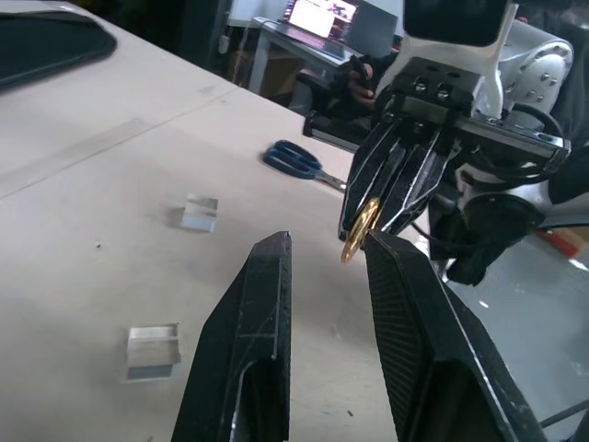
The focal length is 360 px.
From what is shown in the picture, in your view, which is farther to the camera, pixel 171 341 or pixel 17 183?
pixel 17 183

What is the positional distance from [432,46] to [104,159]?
0.329 metres

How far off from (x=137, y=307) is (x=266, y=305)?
22.3 cm

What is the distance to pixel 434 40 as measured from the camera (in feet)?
0.517

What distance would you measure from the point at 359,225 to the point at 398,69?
9.5 centimetres

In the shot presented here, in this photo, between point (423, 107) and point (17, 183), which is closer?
point (423, 107)

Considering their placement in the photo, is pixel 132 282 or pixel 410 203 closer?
pixel 410 203

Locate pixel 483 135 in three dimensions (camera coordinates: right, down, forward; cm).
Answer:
(8.1, -3.6, 15.5)

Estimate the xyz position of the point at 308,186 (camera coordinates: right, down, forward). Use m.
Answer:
(0.018, -0.044, 0.474)

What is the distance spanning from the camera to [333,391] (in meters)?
0.262

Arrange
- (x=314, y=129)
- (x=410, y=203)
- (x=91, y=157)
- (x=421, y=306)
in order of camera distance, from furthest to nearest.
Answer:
(x=91, y=157) > (x=314, y=129) > (x=410, y=203) > (x=421, y=306)

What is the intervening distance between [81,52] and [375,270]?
1.860ft

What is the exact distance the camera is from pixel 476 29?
14.5cm

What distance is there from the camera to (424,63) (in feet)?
0.544

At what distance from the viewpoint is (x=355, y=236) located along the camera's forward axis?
0.404ft

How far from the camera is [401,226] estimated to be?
0.134 m

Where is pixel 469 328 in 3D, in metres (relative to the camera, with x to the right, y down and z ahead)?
(0.030, 0.019, 0.062)

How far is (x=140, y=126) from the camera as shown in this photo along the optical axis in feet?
1.450

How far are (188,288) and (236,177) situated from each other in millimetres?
181

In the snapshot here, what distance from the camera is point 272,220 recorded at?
390 mm

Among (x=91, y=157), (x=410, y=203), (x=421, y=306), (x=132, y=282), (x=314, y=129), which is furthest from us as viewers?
(x=91, y=157)

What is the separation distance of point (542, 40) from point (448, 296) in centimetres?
23.7

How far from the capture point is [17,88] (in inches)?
16.53
